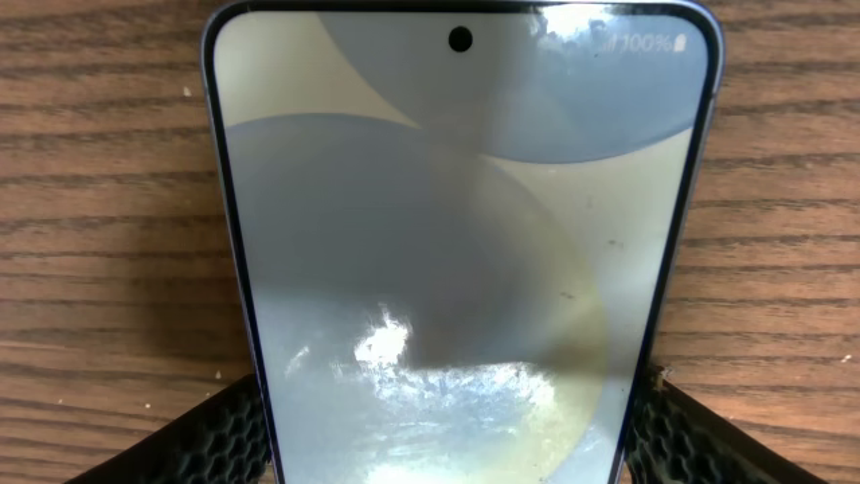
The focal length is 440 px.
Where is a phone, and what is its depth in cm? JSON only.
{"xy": [461, 139], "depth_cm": 6.6}
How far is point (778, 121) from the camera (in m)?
0.07
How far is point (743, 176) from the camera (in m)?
0.08
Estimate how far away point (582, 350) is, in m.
0.08
